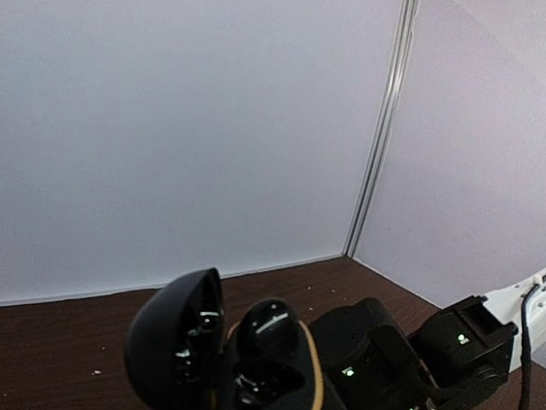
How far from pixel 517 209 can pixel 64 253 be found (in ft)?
3.13

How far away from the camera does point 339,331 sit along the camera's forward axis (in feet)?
0.69

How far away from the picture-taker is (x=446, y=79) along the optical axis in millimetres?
767

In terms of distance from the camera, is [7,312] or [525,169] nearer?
[7,312]

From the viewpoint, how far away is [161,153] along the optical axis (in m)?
0.53

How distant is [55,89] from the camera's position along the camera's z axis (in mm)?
383

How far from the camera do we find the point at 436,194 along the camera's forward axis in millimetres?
807

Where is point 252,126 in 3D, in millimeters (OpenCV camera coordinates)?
(-41, -154, 633)

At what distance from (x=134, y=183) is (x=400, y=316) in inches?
23.69

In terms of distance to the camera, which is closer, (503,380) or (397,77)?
(503,380)

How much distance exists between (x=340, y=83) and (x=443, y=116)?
0.30 metres

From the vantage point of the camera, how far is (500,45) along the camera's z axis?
0.64 m

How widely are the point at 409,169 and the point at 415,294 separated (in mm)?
346

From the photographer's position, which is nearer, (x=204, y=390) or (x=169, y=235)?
(x=204, y=390)

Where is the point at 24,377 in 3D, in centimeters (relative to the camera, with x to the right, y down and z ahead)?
(-30.6, 20.9, 28.2)

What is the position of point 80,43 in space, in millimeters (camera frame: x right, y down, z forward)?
(-279, -240, 382)

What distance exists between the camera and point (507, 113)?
64.9 cm

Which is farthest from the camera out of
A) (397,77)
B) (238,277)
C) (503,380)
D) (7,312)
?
(397,77)

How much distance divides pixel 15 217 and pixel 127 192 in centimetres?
19.4

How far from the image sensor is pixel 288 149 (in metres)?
0.71

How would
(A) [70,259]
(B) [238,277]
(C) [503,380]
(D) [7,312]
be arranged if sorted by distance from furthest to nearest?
(B) [238,277]
(A) [70,259]
(D) [7,312]
(C) [503,380]

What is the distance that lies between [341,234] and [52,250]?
761 millimetres

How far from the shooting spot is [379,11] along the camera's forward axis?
761 millimetres
